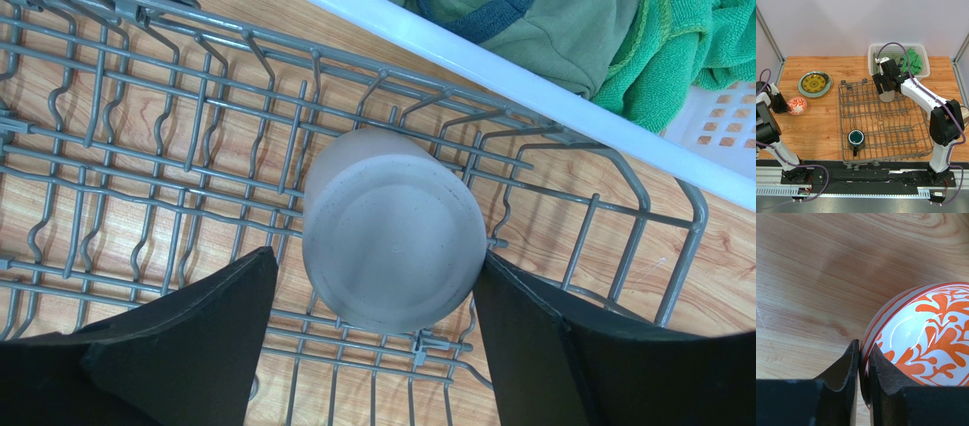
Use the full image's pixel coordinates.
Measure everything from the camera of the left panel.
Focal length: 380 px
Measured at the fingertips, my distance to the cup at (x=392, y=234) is 3 centimetres.
